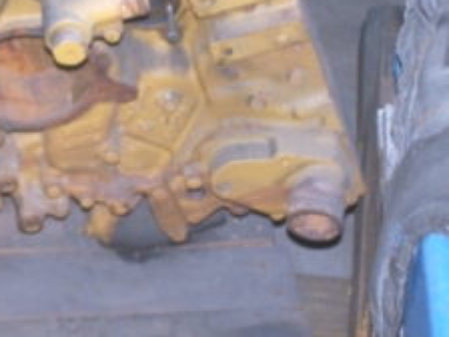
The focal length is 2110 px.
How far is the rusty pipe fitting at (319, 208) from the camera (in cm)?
199.7
